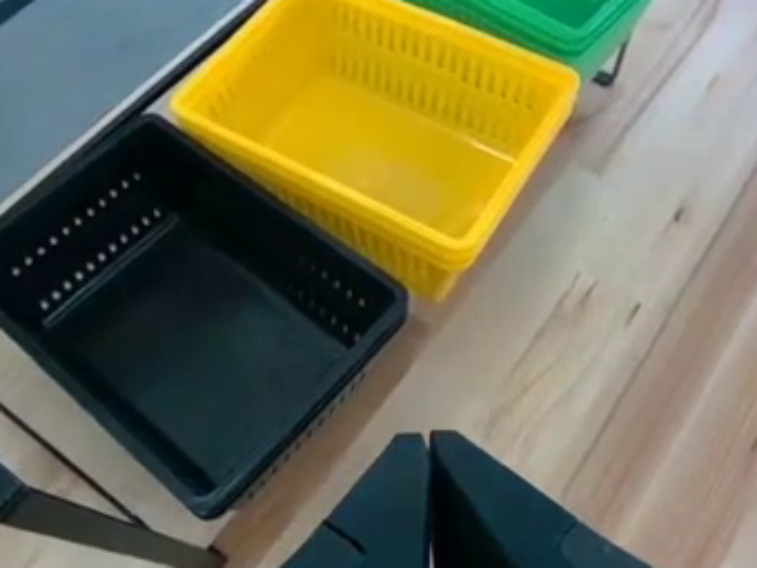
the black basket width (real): 11.5 cm
